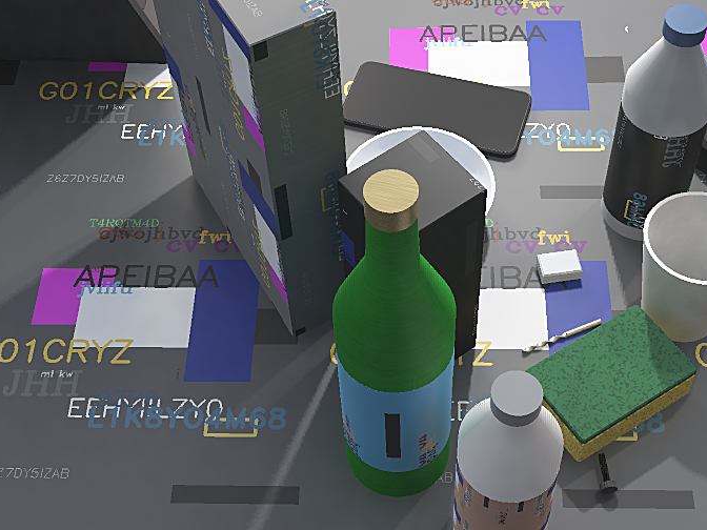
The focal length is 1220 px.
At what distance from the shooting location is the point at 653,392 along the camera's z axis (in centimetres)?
87.7

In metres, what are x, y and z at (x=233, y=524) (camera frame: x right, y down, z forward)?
(-0.086, 0.185, 0.869)

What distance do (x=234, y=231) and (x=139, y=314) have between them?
0.102m

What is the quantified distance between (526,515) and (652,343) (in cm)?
20.3

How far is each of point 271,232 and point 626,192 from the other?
293 mm

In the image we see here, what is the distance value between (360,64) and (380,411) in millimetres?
452

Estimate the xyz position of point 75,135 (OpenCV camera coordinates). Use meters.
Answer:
(-0.249, -0.116, 1.095)

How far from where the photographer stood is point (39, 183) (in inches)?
41.85

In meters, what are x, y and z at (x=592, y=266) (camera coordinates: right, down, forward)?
(0.194, 0.001, 0.987)

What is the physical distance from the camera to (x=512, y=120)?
107.2 centimetres

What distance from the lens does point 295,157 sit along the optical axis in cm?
79.7

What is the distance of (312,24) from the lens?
2.351 feet

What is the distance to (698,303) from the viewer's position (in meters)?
0.883

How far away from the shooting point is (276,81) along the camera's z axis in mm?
736

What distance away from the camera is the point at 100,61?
114.4 cm

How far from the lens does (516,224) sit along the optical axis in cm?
101.5
